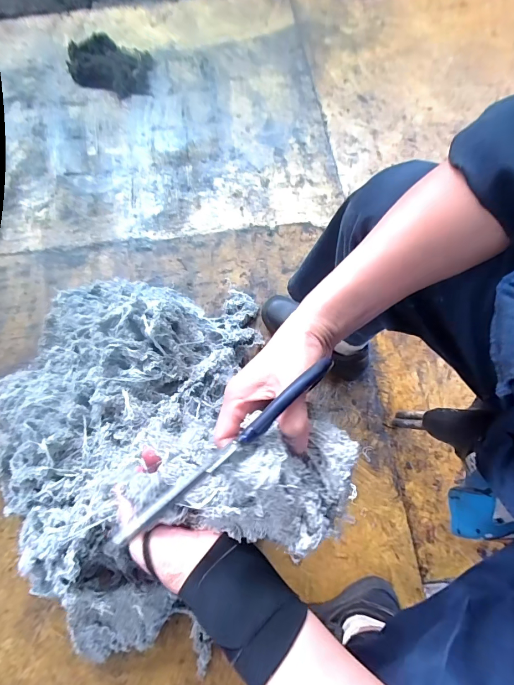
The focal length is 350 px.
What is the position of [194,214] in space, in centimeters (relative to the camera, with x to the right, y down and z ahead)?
(-16.9, -34.3, 93.0)

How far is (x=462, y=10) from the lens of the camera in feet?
3.492

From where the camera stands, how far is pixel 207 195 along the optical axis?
0.949 metres

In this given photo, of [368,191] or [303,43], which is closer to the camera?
[368,191]

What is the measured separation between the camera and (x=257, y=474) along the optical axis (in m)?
0.227

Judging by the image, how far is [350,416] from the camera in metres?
0.747

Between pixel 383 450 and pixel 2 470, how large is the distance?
29.36 inches

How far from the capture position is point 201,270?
0.869m

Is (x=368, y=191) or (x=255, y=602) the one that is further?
(x=368, y=191)

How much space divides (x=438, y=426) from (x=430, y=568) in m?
0.303

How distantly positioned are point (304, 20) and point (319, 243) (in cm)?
114.4

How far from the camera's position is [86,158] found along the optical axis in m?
1.015

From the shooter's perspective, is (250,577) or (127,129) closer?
(250,577)

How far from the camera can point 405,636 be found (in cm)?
35.0

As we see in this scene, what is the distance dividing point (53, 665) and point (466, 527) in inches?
29.58

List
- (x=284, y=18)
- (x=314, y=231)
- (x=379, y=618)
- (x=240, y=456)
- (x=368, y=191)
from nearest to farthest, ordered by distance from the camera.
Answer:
(x=240, y=456), (x=368, y=191), (x=379, y=618), (x=314, y=231), (x=284, y=18)

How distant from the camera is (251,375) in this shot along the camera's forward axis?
26.9cm

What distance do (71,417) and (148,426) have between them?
13.0cm

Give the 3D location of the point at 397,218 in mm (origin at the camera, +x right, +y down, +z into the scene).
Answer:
(118, -104, 291)

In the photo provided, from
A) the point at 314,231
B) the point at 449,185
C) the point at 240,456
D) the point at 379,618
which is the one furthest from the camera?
the point at 314,231

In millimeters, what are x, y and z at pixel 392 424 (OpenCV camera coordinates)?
(291, 175, 744)

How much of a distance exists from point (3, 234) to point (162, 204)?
420 mm

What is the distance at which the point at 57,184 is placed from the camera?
0.985 m
